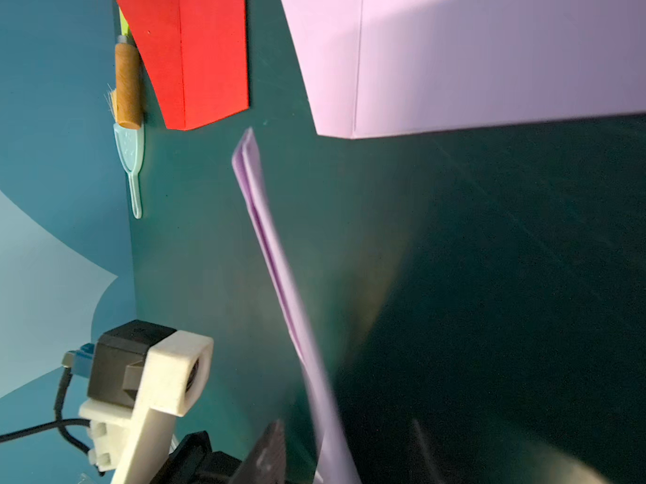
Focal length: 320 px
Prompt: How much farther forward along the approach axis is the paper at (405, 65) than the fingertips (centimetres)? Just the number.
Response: 6.9

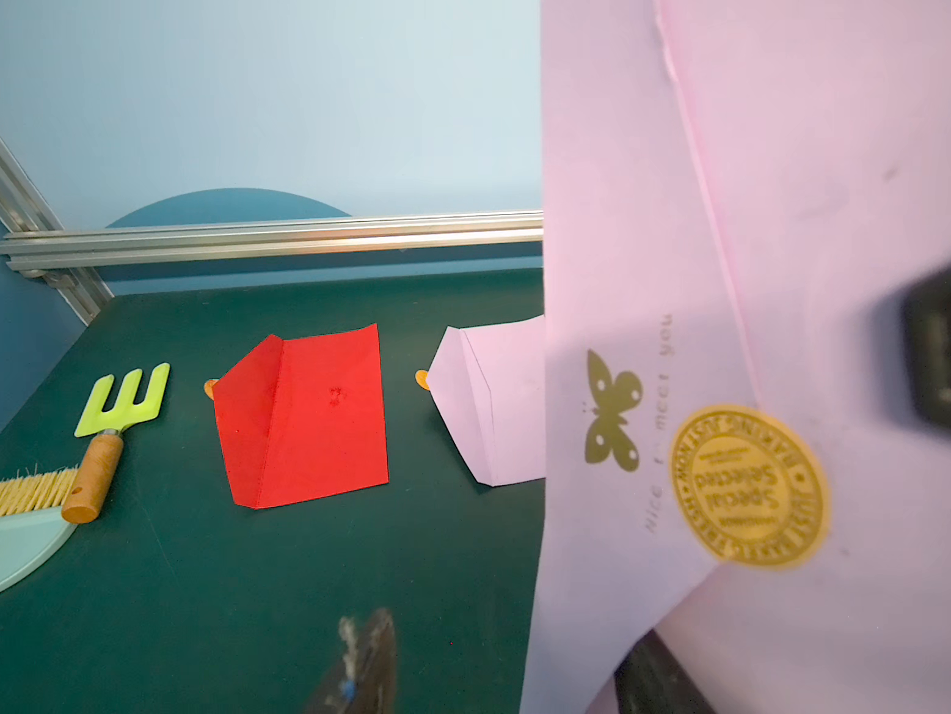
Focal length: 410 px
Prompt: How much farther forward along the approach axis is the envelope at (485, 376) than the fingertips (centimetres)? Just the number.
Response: 33.4

